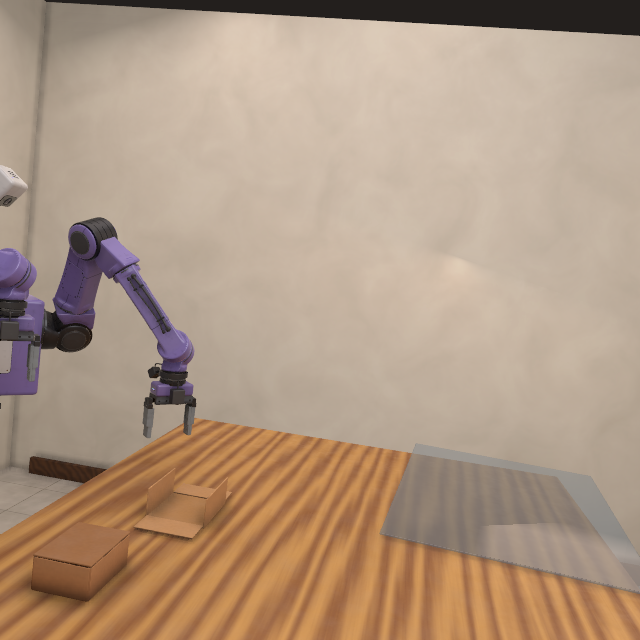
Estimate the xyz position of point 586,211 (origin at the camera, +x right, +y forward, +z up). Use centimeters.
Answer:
(126.0, 280.6, 51.3)

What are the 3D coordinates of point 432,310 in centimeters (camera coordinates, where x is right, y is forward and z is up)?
(55.8, 294.6, 4.7)

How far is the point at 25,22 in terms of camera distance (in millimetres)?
3024

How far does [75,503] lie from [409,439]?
2.000 metres

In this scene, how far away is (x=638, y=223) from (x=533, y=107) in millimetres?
734

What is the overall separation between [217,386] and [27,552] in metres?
2.094

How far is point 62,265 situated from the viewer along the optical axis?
10.628 ft

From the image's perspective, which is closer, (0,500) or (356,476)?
(356,476)

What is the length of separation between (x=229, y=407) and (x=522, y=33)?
92.09 inches

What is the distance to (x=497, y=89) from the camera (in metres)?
2.834

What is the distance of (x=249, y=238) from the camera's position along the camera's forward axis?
10.064 ft

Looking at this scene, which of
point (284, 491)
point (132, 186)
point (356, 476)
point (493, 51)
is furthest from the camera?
point (132, 186)

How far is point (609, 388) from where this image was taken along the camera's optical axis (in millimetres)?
2839

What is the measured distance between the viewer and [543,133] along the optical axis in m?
2.814

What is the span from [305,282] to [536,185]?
121.3 cm

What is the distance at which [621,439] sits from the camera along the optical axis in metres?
2.845

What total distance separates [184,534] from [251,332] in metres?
1.956

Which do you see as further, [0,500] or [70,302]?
[0,500]

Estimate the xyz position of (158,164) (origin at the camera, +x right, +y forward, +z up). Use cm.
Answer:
(-84.9, 311.9, 81.7)

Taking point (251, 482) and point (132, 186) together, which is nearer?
point (251, 482)

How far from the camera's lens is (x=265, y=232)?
3.052 metres

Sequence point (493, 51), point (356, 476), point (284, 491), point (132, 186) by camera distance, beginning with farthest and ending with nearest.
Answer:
point (132, 186) > point (493, 51) > point (356, 476) > point (284, 491)

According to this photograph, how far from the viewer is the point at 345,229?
2988mm
